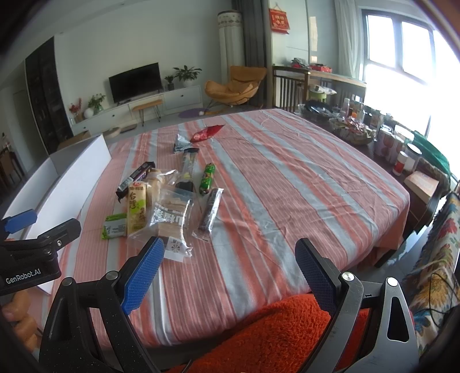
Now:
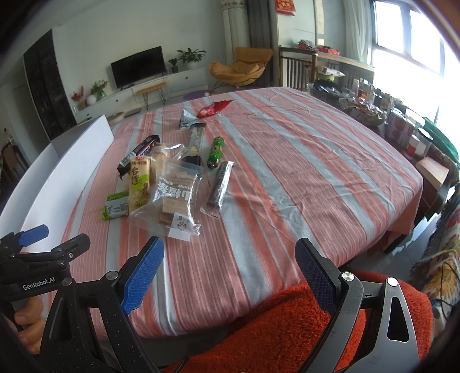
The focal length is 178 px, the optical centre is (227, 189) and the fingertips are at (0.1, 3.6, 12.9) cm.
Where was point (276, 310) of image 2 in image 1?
[258, 323]
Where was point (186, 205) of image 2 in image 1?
[180, 229]
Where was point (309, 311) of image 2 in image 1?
[287, 324]
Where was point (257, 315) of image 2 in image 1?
[242, 327]
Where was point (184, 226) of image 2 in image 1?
[178, 249]
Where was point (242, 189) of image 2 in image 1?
[231, 215]
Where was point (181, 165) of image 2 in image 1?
[175, 191]
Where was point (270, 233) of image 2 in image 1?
[255, 255]
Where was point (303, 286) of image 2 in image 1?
[283, 302]
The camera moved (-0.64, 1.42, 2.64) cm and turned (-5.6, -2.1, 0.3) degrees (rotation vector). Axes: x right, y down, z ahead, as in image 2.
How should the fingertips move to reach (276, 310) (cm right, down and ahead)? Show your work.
Match in image 1: (258, 323)
Lens distortion: too large to triangulate
Depth by eye ~ 13.7 cm
Right of the camera ~ 4.7 cm
Down from the camera ~ 11.7 cm
From the fingertips = (right, down, depth) - fingertips = (4.7, 11.7, 13.7) - (0.1, 3.6, 12.9) = (4.6, 8.1, 0.8) cm
Between the fingers? no
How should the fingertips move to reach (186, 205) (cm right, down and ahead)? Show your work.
Match in image 1: (180, 229)
Lens distortion: small
Corrected for the turn = (180, 229) rotated by (5.6, 2.1, -0.3) degrees = (188, 211)
Shift in y = 211 - 205 = 6 px, too small to triangulate
Depth by eye ~ 24.1 cm
Right of the camera ~ -5.7 cm
Down from the camera ~ 2.2 cm
From the fingertips = (right, down, depth) - fingertips = (-5.7, 2.2, 24.1) - (0.1, 3.6, 12.9) = (-5.8, -1.4, 11.2) cm
Between the fingers? no
